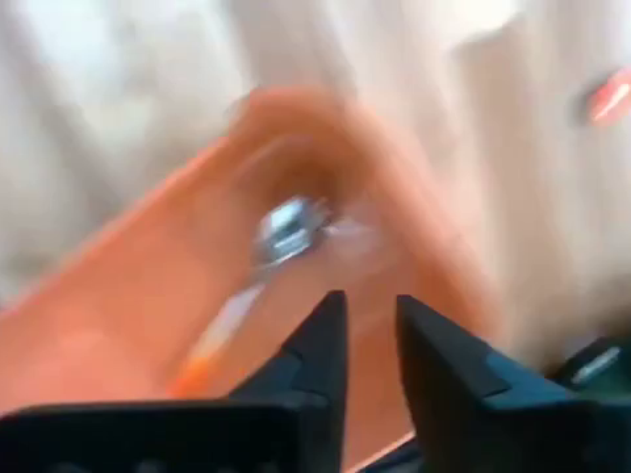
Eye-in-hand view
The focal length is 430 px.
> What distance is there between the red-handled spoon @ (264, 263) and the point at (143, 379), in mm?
roughly 98 millimetres
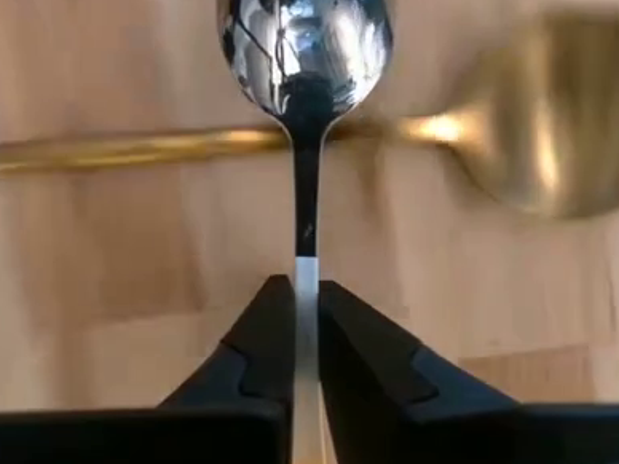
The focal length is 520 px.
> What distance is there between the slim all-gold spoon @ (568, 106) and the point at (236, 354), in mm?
roughly 78 millimetres
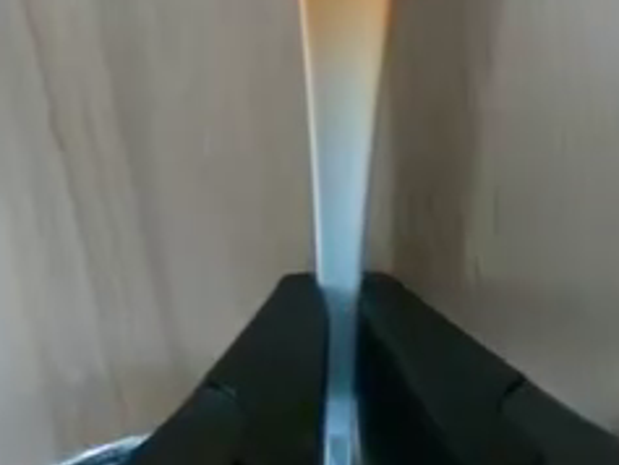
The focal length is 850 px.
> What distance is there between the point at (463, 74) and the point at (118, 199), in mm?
roughly 47 millimetres
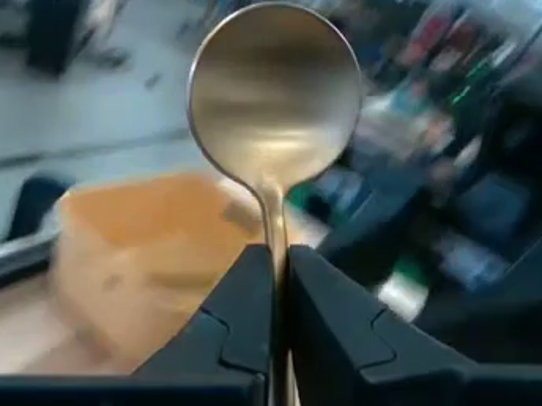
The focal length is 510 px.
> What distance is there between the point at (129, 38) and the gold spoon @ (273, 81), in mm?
roughly 5006 millimetres
